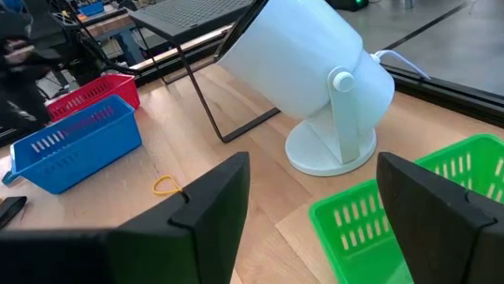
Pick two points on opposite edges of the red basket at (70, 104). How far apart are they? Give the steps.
True size: about 15.2 cm
Opposite edges: (51, 103), (135, 89)
Size in the image = sqrt((135 - 51)^2 + (103 - 89)^2) = 85 px
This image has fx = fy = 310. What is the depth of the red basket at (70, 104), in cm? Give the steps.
Depth = focal length * true size / size in the image = 310 * 15.2 / 85 = 55.4 cm
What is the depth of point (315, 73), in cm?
24.5
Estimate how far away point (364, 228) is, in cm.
22.9
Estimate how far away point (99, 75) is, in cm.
63.7
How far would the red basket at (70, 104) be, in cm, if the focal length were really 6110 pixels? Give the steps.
Depth = focal length * true size / size in the image = 6110 * 15.2 / 85 = 1092.6 cm
